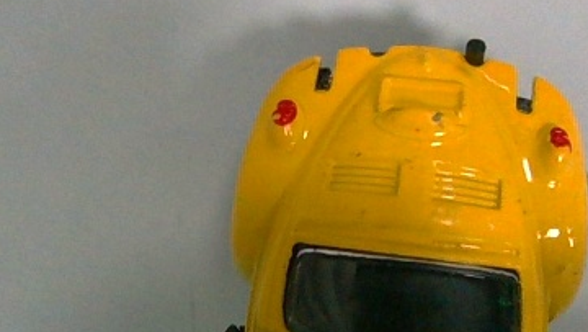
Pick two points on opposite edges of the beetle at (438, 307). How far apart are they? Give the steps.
Actual size ≈ 4.0 cm
Opposite edges: (249, 312), (569, 304)
Size in the image = √((569 − 249)² + (312 − 304)²) = 320 px
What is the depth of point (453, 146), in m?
0.075
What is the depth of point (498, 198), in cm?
7.4
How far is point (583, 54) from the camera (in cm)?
9.8
